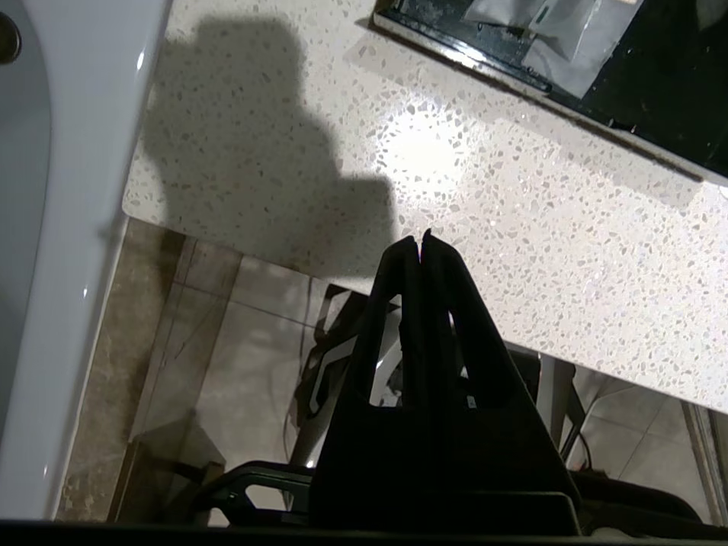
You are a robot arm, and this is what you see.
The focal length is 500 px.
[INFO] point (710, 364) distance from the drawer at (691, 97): 17 centimeters
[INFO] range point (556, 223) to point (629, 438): 143 centimeters
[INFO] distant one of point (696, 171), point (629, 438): Point (629, 438)
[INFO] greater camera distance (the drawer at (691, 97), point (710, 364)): Point (710, 364)
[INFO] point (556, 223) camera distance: 29 centimeters
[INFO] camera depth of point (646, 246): 30 centimeters
